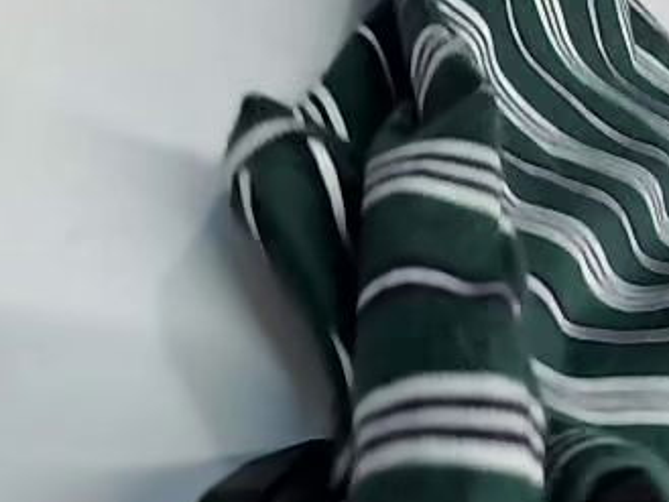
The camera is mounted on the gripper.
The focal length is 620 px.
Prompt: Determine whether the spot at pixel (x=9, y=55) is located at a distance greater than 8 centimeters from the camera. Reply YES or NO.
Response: YES

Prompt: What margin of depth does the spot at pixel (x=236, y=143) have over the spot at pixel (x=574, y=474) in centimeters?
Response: 4.5 centimeters

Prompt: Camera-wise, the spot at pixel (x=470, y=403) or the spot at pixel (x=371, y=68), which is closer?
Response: The spot at pixel (x=470, y=403)

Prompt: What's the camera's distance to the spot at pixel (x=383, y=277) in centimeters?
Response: 9.0 centimeters

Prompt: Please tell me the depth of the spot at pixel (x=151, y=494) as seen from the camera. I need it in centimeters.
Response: 9.0 centimeters

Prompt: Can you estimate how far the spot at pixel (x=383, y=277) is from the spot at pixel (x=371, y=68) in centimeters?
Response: 7.6 centimeters

